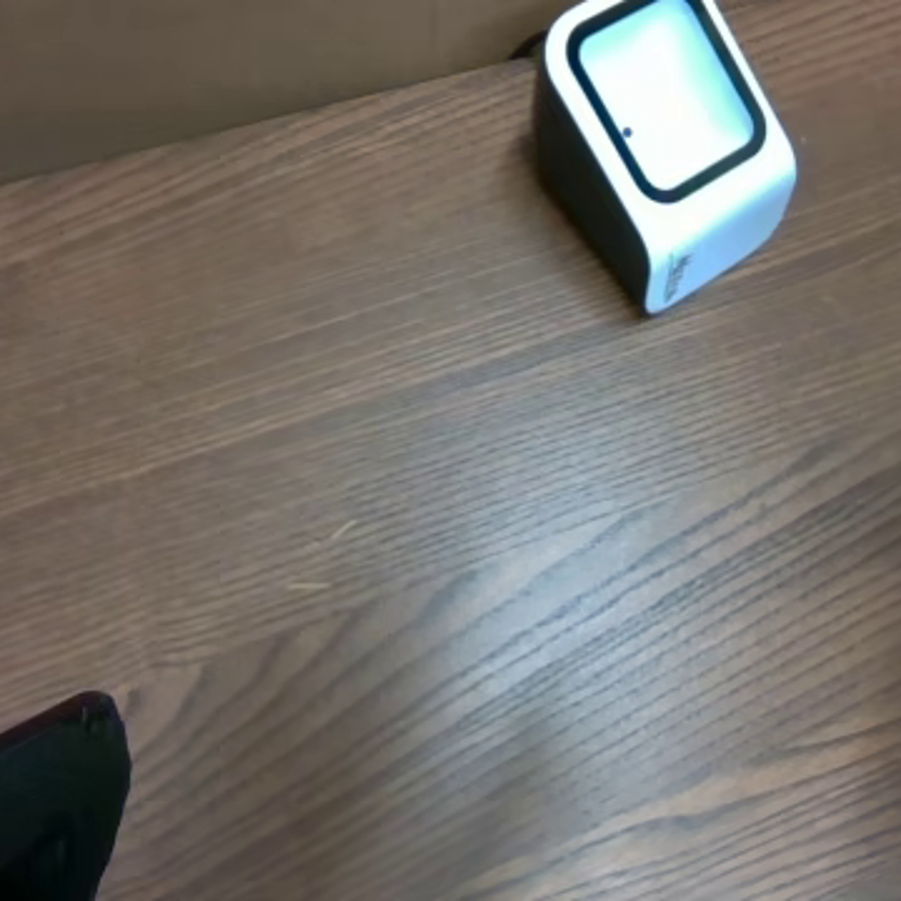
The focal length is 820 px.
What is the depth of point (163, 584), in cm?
35.1
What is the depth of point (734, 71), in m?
0.36
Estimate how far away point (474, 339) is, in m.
0.40
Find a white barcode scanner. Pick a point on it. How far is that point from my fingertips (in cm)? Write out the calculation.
Where the fingertips would meet: at (537, 740), depth ≈ 9.5 cm
White barcode scanner: at (666, 153), depth ≈ 35.2 cm
Ahead = object depth - fingertip depth = 35.2 - 9.5 = 25.7 cm
Right of the fingertips ≈ 5.4 cm
Down from the fingertips ≈ -16.4 cm
Distance = √(ahead² + right² + down²) = √(25.7² + 5.4² + (-16.4)²) = 31.0 cm
